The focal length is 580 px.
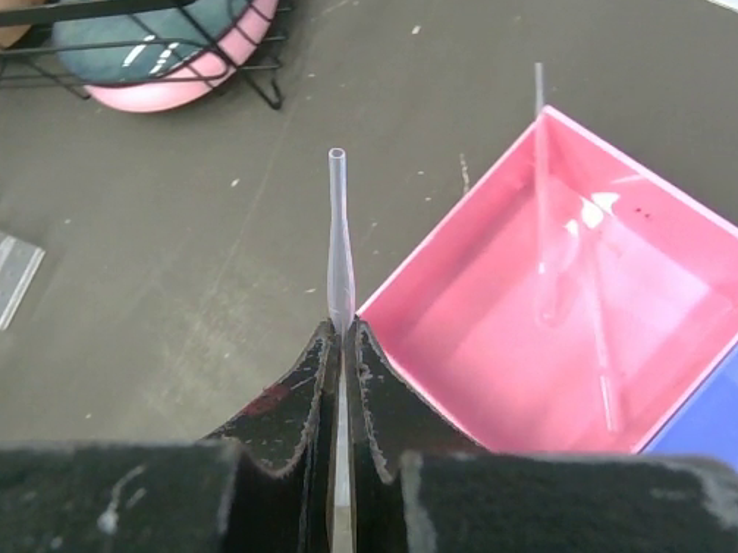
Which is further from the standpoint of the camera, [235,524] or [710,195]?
[710,195]

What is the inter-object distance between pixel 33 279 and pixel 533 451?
1.377 ft

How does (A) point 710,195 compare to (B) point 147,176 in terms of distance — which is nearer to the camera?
(A) point 710,195

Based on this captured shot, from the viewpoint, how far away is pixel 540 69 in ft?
1.346

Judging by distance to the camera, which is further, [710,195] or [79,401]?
[79,401]

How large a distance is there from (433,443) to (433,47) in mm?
415

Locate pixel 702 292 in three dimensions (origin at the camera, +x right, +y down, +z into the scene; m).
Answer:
(0.199, 0.009, 0.345)

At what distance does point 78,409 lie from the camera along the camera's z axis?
1.444 feet

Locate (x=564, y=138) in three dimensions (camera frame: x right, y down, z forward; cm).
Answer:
(11.3, -8.0, 33.0)

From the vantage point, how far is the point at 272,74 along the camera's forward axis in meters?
0.470

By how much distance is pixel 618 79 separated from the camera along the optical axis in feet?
1.294

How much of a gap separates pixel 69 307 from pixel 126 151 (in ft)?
0.460

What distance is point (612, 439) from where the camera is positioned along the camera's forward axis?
33.7 centimetres

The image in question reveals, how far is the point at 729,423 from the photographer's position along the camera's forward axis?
1.072 feet

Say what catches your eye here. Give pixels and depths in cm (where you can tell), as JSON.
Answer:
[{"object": "pink bin", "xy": [448, 219], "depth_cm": 32.6}, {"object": "thin clear rod", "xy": [338, 229]}]

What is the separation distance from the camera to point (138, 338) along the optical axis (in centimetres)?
44.2

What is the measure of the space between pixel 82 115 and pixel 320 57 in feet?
0.757

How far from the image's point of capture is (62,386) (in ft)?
1.474
